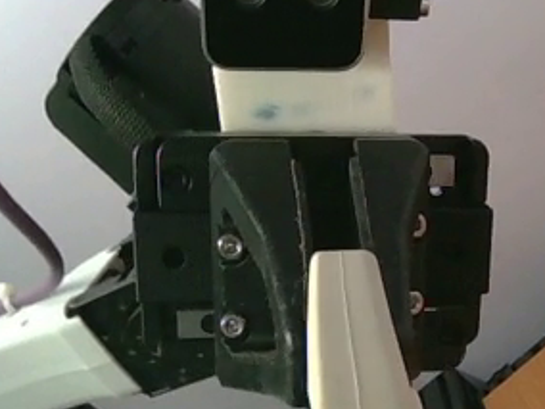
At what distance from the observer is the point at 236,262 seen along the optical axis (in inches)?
7.55

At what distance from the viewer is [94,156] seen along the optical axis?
0.987 feet

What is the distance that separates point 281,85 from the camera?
20.5cm

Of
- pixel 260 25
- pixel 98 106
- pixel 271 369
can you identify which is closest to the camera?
pixel 271 369

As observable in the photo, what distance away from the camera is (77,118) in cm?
29.5

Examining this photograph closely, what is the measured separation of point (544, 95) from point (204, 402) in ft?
1.46

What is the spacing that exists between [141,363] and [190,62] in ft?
0.47

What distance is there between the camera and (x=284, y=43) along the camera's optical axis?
199 mm

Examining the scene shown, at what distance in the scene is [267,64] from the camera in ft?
0.66

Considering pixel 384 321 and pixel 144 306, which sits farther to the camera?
pixel 144 306

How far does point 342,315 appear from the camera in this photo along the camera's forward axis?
0.10 metres

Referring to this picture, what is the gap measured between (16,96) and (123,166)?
39.8 cm

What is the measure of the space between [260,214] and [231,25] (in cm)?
5.8

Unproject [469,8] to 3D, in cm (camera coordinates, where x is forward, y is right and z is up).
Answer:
(62.2, 16.6, 16.5)

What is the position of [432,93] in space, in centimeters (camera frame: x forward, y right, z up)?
(64.7, 14.0, 9.7)

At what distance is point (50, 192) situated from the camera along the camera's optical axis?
0.68 metres

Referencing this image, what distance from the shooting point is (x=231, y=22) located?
19.6 cm

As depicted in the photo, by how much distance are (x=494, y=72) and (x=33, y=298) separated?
1.418ft

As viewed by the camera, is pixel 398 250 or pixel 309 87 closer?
pixel 398 250

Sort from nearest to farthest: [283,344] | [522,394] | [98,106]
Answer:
[283,344], [98,106], [522,394]

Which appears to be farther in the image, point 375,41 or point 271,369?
point 375,41

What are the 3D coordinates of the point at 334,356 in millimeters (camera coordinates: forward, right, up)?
(94, 8, -19)

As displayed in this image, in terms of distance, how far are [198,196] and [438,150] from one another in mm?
70
